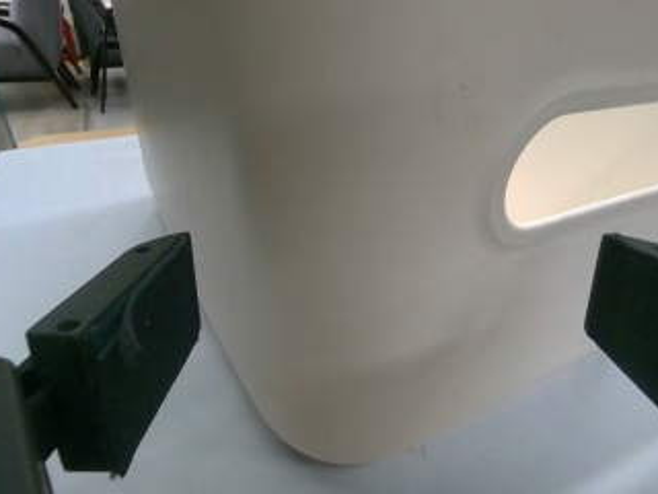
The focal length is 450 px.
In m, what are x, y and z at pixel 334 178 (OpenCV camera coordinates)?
(0.001, -0.013, 0.085)

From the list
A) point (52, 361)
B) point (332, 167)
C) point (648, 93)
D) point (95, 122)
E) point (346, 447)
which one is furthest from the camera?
point (95, 122)

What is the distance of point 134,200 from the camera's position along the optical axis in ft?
1.030

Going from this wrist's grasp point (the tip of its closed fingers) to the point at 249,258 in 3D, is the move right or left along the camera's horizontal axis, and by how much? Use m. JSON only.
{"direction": "left", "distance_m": 0.031}

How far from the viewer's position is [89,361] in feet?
0.205

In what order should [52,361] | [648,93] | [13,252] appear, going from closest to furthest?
[52,361] → [648,93] → [13,252]

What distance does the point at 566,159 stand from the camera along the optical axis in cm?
22.1

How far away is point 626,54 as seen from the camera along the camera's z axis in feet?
0.318

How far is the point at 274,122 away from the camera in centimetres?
8.2

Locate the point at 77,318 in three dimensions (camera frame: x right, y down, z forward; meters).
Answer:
(-0.036, 0.010, 0.064)

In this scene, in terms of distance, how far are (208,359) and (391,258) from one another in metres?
0.129

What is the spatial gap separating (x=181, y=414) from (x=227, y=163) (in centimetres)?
11.8

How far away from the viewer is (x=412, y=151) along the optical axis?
3.33 inches

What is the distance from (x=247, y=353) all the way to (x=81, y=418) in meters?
0.076

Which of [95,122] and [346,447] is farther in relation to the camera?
[95,122]

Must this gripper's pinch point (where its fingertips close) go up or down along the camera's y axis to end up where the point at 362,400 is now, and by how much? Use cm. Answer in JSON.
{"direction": "down", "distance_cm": 4.2}

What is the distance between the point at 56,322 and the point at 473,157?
79 millimetres

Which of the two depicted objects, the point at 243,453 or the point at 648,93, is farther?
the point at 243,453

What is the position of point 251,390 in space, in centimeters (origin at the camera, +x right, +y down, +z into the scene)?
(-2.7, 5.0, 15.8)

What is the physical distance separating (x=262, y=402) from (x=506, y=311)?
0.277 ft

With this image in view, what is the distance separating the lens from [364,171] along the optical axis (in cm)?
8.5

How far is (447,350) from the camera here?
0.132 metres

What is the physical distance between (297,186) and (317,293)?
27 mm

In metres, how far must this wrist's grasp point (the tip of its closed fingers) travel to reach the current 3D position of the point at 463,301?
0.028

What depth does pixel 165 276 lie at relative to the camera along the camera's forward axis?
0.270ft

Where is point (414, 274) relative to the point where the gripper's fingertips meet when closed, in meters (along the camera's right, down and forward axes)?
(0.006, 0.004, -0.007)
